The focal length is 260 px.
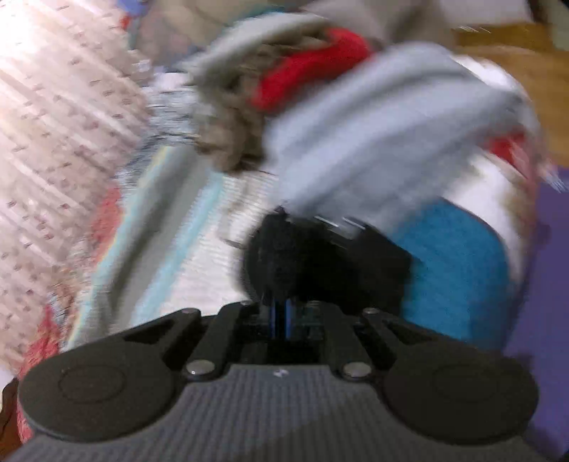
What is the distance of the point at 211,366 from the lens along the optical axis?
5.7 cm

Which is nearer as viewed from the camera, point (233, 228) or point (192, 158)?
point (233, 228)

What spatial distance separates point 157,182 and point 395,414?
67.3 centimetres

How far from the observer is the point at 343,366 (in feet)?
0.190

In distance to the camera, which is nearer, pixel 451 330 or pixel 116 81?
pixel 451 330

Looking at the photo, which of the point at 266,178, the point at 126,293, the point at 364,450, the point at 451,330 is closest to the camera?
the point at 364,450

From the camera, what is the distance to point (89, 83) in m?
0.867

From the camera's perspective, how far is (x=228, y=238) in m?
0.400

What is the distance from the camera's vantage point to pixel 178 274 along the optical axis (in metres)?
0.469

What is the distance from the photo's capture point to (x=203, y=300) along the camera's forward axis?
1.234 ft

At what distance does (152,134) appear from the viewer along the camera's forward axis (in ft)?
3.132

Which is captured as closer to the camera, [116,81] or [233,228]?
[233,228]

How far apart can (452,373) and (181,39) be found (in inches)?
38.63

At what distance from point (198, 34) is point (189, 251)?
1.829 ft

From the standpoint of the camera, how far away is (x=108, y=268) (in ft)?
1.950

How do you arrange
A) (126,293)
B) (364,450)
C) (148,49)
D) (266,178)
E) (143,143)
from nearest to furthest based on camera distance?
1. (364,450)
2. (266,178)
3. (126,293)
4. (148,49)
5. (143,143)

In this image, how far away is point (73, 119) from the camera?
88.2 cm

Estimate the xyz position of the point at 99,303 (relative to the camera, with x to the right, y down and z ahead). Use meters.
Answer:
(-0.486, 0.196, 0.565)

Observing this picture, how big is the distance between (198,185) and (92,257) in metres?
0.641

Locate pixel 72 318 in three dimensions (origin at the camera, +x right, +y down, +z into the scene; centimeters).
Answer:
(-83.9, 35.5, 77.0)

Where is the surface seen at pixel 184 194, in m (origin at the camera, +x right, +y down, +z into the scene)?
(-0.230, -0.084, 0.591)

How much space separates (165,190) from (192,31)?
43.4 centimetres

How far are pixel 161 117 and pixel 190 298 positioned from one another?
811 millimetres
